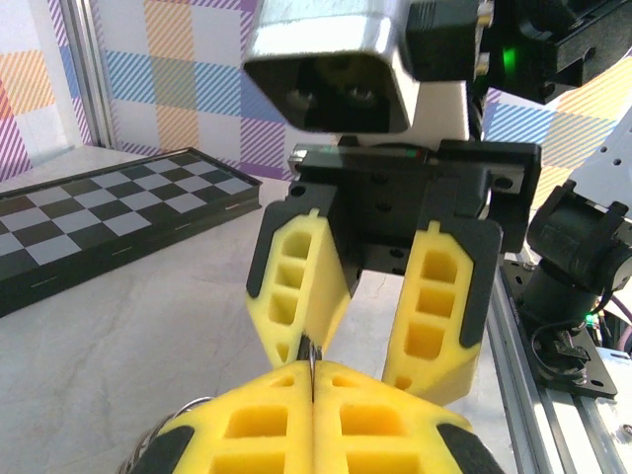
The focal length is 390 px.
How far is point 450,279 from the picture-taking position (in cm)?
12.3

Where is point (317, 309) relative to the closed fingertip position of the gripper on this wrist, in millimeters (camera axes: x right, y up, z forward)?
(2, 10, 47)

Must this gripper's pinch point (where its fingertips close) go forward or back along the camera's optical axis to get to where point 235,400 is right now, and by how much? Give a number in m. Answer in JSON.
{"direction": "back", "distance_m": 0.020}

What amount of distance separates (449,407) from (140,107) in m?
0.745

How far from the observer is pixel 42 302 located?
0.387 m

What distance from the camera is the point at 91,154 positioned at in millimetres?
706

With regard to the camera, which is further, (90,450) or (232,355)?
(232,355)

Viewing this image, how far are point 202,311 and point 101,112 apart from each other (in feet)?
1.864

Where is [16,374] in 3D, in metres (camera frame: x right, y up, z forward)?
(-0.244, -0.113, 0.318)

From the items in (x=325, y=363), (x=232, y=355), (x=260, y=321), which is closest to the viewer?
(x=325, y=363)

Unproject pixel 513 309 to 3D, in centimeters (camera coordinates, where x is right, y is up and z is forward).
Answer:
(22.9, -8.0, 43.3)

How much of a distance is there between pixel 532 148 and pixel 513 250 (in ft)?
0.140

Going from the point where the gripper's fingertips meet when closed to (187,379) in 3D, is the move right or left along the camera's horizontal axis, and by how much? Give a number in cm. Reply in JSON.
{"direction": "left", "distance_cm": 10.6}

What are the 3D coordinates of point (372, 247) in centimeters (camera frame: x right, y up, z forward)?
(2.8, -0.4, 17.5)

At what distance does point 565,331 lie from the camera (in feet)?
1.302

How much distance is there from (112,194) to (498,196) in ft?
1.601

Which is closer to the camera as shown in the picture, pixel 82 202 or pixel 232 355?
pixel 232 355

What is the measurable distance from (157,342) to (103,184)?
276 millimetres

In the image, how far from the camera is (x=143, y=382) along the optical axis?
1.059 feet

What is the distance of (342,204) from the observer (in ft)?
0.508

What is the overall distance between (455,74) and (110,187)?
0.523 m

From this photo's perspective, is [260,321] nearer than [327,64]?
No

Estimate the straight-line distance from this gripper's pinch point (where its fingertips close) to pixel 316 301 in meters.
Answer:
0.047

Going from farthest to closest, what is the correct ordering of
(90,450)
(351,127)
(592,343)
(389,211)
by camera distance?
(592,343)
(90,450)
(389,211)
(351,127)

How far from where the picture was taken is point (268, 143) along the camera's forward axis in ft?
2.431

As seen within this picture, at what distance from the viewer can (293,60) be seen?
0.303 ft

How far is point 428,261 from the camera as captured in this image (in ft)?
0.406
